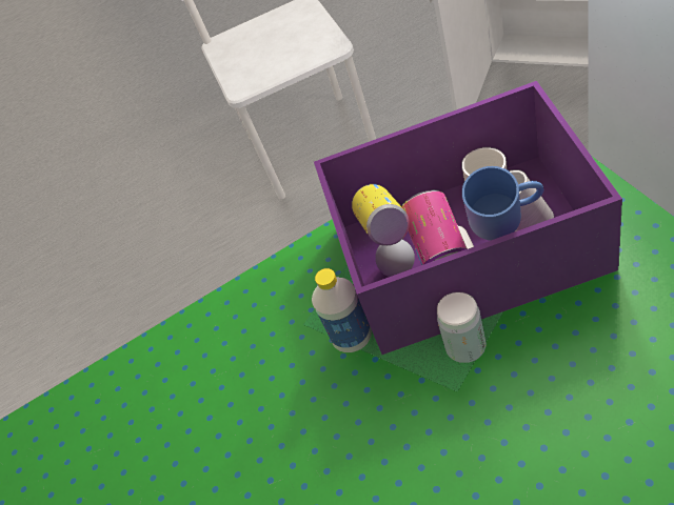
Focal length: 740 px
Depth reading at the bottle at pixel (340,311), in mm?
Its depth is about 1113 millimeters.
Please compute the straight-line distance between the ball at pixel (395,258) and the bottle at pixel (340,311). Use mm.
I'd say 159 millimeters.
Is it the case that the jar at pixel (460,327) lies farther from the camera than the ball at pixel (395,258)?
no
